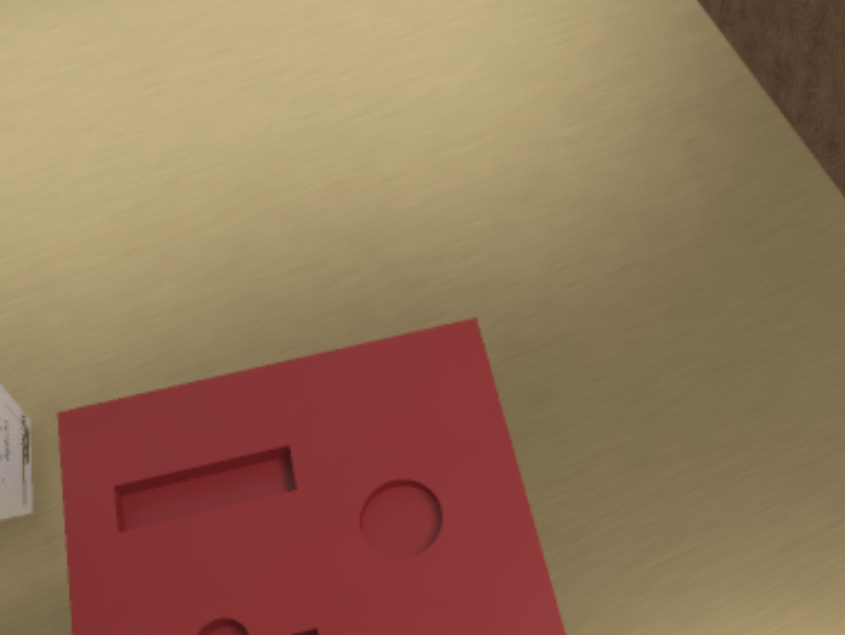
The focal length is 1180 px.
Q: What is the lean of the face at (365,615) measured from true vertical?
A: Roughly 90°.
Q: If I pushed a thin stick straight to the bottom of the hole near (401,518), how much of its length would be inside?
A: Roughly 0.7 centimeters.
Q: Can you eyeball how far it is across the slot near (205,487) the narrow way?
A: Roughly 1.8 centimeters.
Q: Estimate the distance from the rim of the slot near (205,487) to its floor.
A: Roughly 1.0 centimeters.
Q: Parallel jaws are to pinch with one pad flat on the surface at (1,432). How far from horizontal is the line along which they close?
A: Roughly 0°.
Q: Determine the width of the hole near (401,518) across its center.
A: Roughly 2.9 centimeters.
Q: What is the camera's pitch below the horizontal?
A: Roughly 61°.
